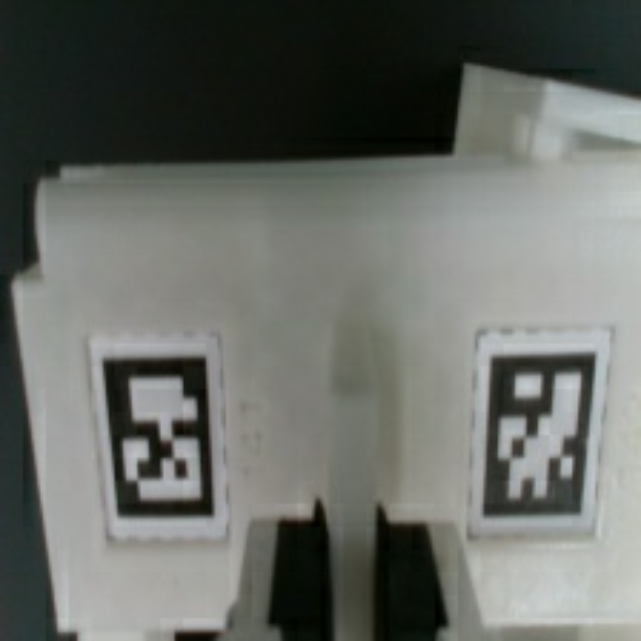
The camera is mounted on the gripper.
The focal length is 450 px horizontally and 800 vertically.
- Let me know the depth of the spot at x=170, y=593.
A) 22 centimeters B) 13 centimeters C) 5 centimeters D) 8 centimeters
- B) 13 centimeters
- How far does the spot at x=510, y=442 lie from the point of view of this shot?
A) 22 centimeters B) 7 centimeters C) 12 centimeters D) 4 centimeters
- C) 12 centimeters
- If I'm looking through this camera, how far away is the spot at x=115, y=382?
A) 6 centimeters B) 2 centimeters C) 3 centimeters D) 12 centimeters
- D) 12 centimeters
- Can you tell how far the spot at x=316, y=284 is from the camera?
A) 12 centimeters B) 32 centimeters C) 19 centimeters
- A) 12 centimeters
